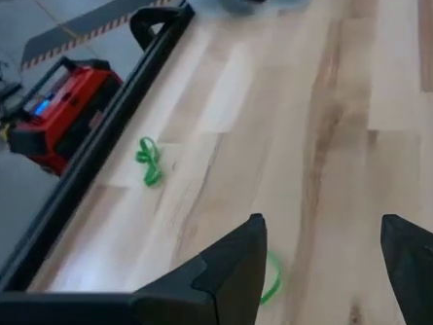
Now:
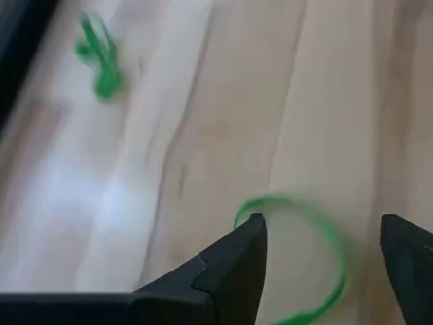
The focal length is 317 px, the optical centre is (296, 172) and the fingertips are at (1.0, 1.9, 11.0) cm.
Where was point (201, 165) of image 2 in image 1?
[206, 226]
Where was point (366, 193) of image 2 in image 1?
[295, 243]
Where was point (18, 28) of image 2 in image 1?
[100, 143]
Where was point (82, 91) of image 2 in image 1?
[134, 181]
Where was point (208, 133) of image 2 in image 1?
[212, 208]
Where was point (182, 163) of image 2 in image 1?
[194, 224]
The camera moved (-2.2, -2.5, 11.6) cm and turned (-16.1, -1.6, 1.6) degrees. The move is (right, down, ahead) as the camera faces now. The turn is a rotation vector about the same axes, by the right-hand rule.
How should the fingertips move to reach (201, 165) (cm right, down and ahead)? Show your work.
Match in image 1: (206, 226)
Lens distortion: small
Corrected for the turn = (206, 226) rotated by (16.1, 1.6, -1.6) degrees = (217, 139)
Disparity in y = 139 − 165 = -26 px
Pixels from centre = 139 − 172 = -33 px
Depth = (focal length × move down − pixels from centre × move ahead) ÷ disparity = (317 × (-2.5) − (-33) × 11.6) ÷ (-26) = (-792.5 − (-382.8)) ÷ (-26) = -409.7 ÷ (-26) = 15.8 cm
Right of the camera = (x − centre x) × depth ÷ focal length = (201 − 296) × 15.8 ÷ 317 = -4.7 cm
Down from the camera = (y − centre y) × depth ÷ focal length = (165 − 172) × 15.8 ÷ 317 = -0.3 cm
Offset = (right, down, depth) − fingertips = (-4.7, -0.3, 15.8) − (1.0, 1.9, 11.0) = (-5.7, -2.2, 4.8) cm
Would the fingertips close on that exact spot? no
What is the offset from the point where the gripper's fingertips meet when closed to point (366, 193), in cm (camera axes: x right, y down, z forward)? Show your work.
Match in image 1: (295, 243)
Lens distortion: small
Corrected for the turn = (295, 243) rotated by (16.1, 1.6, -1.6) degrees = (305, 153)
Disparity in x = 305 − 366 = -61 px
Pixels from centre = 305 − 296 = 9 px
Depth = (focal length × move right − pixels from centre × move ahead) ÷ disparity = (317 × (-2.2) − 9 × 11.6) ÷ (-61) = (-697.4 − 104.4) ÷ (-61) = -801.8 ÷ (-61) = 13.1 cm
Right of the camera = (x − centre x) × depth ÷ focal length = (366 − 296) × 13.1 ÷ 317 = 2.9 cm
Down from the camera = (y − centre y) × depth ÷ focal length = (193 − 172) × 13.1 ÷ 317 = 0.9 cm
Offset = (right, down, depth) − fingertips = (2.9, 0.9, 13.1) − (1.0, 1.9, 11.0) = (1.9, -1.0, 2.1) cm
Would the fingertips close on that exact spot? no
